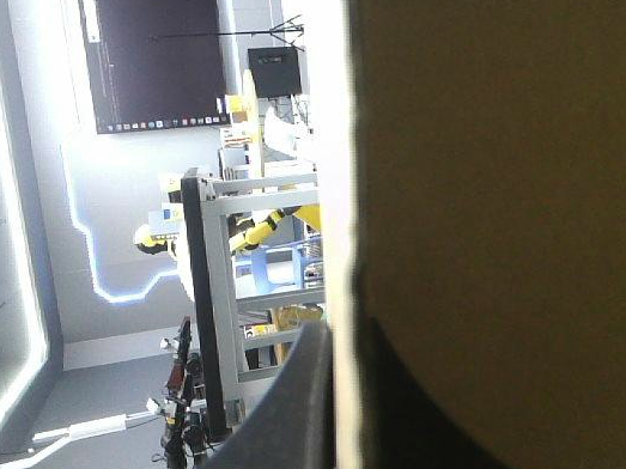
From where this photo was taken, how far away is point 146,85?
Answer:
approximately 554 centimeters
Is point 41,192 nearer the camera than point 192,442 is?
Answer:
no
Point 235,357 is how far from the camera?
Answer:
approximately 197 centimeters
